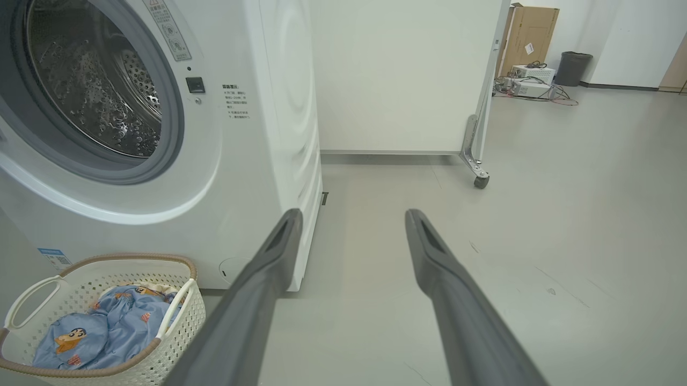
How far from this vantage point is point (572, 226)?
0.820 metres

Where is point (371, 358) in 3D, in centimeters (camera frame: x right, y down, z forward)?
(6.0, 29.1, 52.2)

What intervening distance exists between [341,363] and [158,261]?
42.6 cm

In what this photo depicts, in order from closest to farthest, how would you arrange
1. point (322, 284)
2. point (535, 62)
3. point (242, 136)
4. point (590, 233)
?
1. point (242, 136)
2. point (322, 284)
3. point (590, 233)
4. point (535, 62)

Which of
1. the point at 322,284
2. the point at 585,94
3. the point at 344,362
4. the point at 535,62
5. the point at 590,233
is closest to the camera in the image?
the point at 344,362

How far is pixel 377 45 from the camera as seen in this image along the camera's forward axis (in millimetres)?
892

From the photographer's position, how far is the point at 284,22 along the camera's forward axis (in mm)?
431

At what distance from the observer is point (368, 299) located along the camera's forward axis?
631mm

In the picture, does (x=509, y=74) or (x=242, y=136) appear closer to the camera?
(x=242, y=136)

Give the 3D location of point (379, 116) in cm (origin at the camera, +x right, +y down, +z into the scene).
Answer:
(15.1, -37.0, 103.8)

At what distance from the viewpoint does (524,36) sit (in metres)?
2.484

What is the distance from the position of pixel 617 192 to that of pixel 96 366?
160.9 centimetres

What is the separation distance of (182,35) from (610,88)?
3616 mm

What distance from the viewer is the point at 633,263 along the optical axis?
687 millimetres

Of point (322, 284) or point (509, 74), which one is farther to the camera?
point (509, 74)

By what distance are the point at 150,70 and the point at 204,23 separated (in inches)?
4.44

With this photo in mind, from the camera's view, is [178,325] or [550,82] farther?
[550,82]

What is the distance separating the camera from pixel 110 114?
2.126 feet

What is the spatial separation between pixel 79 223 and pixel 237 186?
35.3cm

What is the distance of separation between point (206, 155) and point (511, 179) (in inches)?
43.77

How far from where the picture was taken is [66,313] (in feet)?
1.673

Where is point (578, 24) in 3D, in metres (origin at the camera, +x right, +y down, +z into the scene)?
(2.267, -1.774, 2.398)

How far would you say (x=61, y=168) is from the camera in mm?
462
